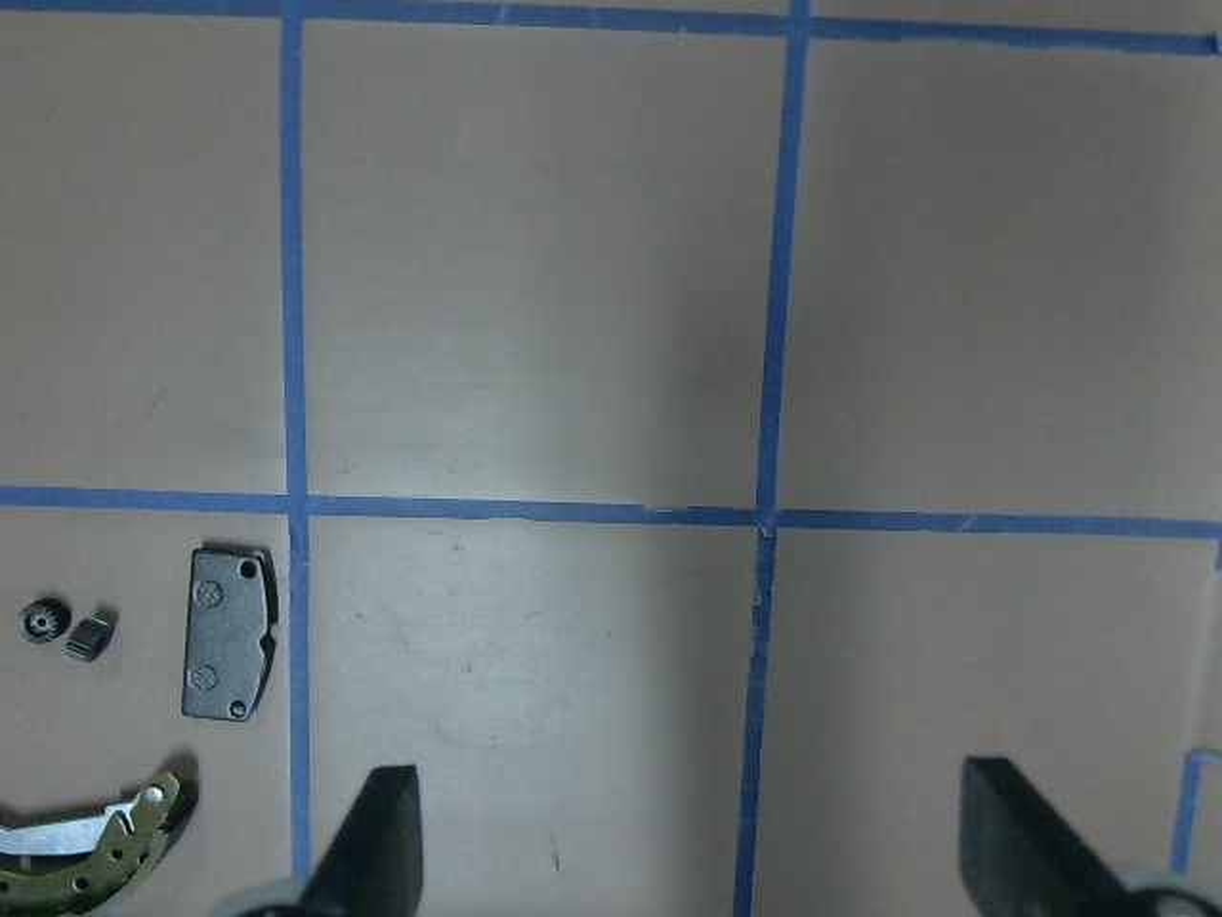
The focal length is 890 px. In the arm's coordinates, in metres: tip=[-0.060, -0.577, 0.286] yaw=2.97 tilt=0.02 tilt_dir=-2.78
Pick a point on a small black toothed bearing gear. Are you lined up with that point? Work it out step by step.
Small black toothed bearing gear: pixel (44, 619)
Spot straight below the gripper: (633, 516)
Error right in the picture ≈ -0.299 m
Error up in the picture ≈ -0.046 m
Picture right, in the arm's axes = (cos(yaw), sin(yaw)) = (cos(2.97), sin(2.97)) = (-0.985, 0.171)
Picture up, in the arm's axes = (-sin(yaw), cos(yaw)) = (-0.171, -0.985)
Move = error right × picture right + error up × picture up = -0.299 × (-0.985, 0.171) + (-0.046) × (-0.171, -0.985) = (0.302, -0.006) m
Goal = tip + move = (-0.060, -0.577) + (0.302, -0.006) = (0.242, -0.583) m
Distance to move = √(0.302² + (-0.006)²) = 0.302 m
Lined up (within 0.02 m)? 0.302 ≥ 0.02, so no
